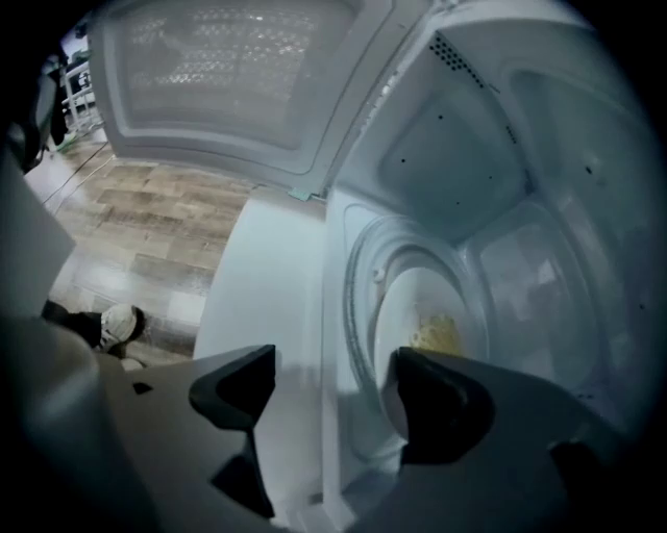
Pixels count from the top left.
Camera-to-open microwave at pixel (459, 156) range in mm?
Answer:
128
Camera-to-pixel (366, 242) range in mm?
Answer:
142
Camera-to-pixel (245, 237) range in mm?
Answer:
149
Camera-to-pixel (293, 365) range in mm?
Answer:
116
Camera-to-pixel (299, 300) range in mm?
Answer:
141
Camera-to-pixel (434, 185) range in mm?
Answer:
166
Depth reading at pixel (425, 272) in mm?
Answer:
134
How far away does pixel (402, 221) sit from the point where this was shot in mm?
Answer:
189
